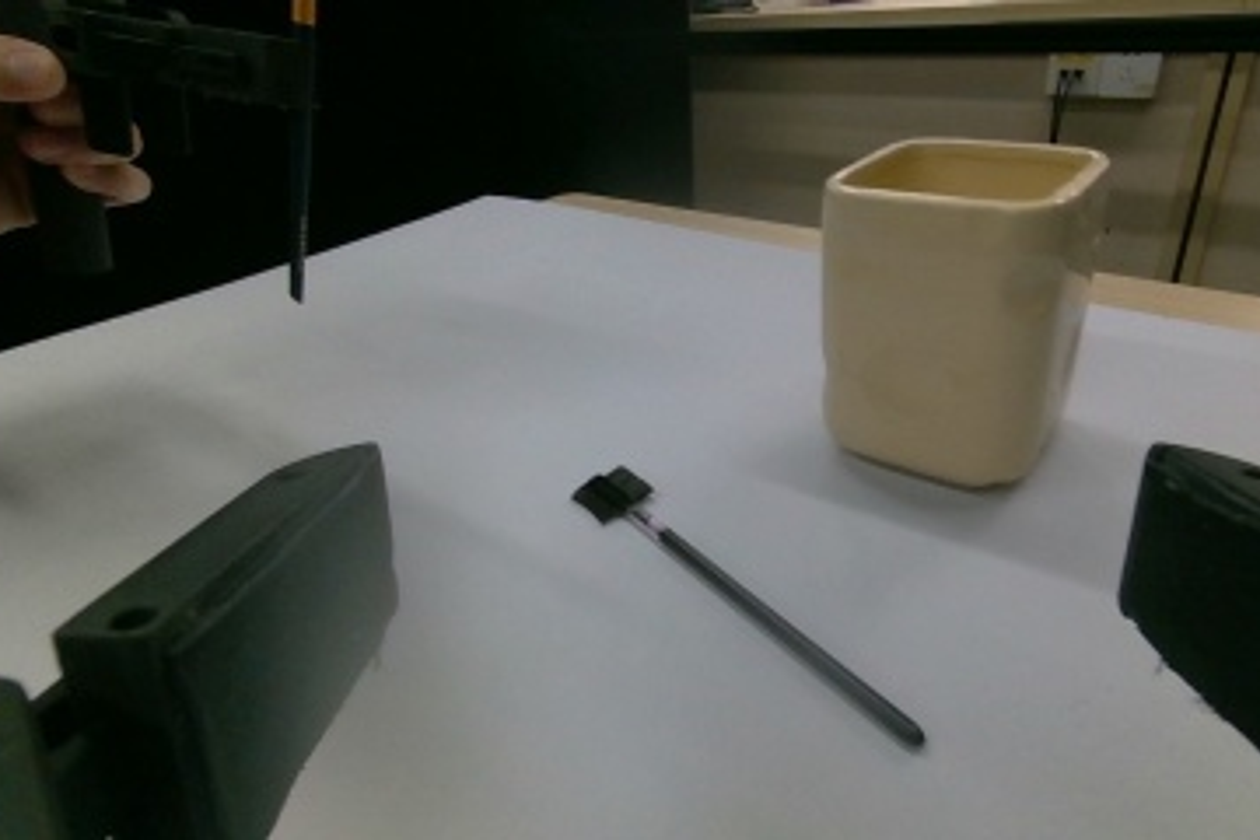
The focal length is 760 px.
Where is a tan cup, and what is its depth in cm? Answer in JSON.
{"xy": [960, 218], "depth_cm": 23.5}
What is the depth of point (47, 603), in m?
0.280
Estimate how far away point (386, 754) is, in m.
0.212
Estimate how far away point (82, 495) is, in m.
0.341
